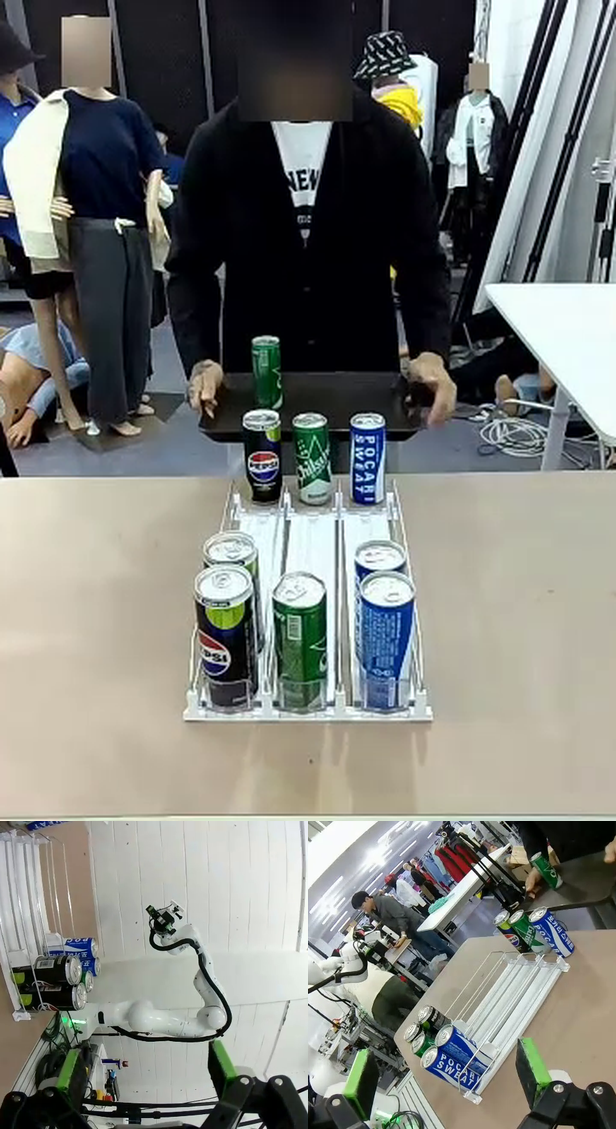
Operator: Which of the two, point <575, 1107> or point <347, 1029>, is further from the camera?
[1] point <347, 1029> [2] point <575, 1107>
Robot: 1
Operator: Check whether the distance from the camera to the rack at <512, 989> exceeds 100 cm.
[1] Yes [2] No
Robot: 2
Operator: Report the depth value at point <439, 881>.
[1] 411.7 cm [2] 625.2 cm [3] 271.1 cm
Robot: 1
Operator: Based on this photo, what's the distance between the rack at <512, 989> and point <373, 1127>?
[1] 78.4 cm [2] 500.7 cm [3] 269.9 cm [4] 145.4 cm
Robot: 1
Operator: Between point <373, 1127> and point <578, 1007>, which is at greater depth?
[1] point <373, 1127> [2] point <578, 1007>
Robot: 1
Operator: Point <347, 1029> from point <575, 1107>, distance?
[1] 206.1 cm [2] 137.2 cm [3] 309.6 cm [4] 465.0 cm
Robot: 3
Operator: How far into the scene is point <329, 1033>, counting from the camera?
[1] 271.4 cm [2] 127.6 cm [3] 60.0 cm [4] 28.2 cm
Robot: 1
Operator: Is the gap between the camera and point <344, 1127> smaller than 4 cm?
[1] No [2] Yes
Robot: 1
